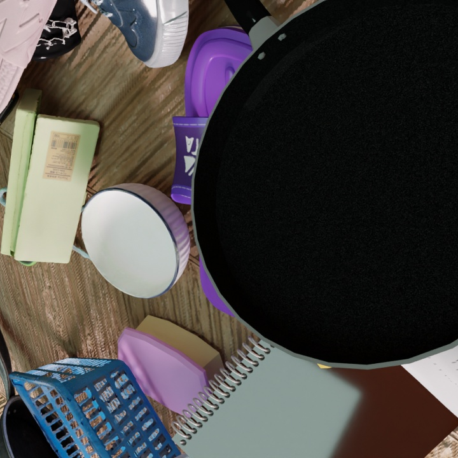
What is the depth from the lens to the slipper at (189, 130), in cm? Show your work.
Edges: (229, 27), (209, 301)
Real size parallel to the image plane ~ 23.3 cm
Size in the image = sqrt((229 - 209)**2 + (301 - 27)**2) = 275 px
Focal length ~ 580 px
Depth = focal length * real size / size in the image = 580 * 23.3 / 275 = 49.1 cm
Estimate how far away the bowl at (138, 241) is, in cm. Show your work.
Edges: (73, 247), (190, 247)
Real size parallel to the image plane ~ 11.7 cm
Size in the image = 190 - 73 = 117 px
Depth = focal length * real size / size in the image = 580 * 11.7 / 117 = 58.0 cm
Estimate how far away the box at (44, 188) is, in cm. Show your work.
Edges: (39, 90), (6, 255)
Real size parallel to the image plane ~ 19.1 cm
Size in the image = sqrt((39 - 6)**2 + (255 - 90)**2) = 168 px
Depth = focal length * real size / size in the image = 580 * 19.1 / 168 = 65.9 cm
